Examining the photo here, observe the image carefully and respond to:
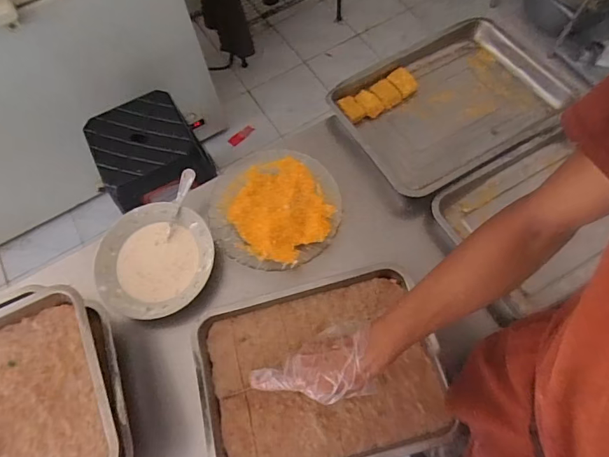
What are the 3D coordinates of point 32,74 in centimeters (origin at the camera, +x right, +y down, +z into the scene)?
(-77.4, -43.7, 115.1)

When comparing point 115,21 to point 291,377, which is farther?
point 115,21

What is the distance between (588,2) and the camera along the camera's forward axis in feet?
5.922

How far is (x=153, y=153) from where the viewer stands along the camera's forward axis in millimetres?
1152

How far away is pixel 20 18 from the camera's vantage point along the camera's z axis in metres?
0.983

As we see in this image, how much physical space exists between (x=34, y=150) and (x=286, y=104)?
1010mm

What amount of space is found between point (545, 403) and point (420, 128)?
56.4cm

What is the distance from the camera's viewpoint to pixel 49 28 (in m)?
1.067

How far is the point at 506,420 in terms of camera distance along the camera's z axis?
45.7 centimetres

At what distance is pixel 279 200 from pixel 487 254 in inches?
14.29

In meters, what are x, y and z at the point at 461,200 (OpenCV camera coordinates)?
(0.275, -0.050, 0.743)

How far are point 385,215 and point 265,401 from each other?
36.2cm

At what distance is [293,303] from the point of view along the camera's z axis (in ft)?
2.175

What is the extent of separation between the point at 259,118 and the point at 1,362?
145.5 centimetres

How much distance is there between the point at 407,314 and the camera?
1.670 ft

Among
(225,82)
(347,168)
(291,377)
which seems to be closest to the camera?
(291,377)

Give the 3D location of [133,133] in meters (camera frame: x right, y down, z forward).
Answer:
(-0.489, -0.272, 1.178)

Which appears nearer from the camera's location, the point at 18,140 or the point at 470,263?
the point at 470,263

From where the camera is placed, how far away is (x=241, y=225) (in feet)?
2.334

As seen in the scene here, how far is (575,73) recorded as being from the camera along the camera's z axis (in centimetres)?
188.5

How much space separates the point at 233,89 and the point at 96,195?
2.419ft

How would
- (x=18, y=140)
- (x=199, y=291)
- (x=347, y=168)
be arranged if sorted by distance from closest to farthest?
(x=199, y=291) < (x=347, y=168) < (x=18, y=140)

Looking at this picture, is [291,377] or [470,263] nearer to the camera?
[470,263]
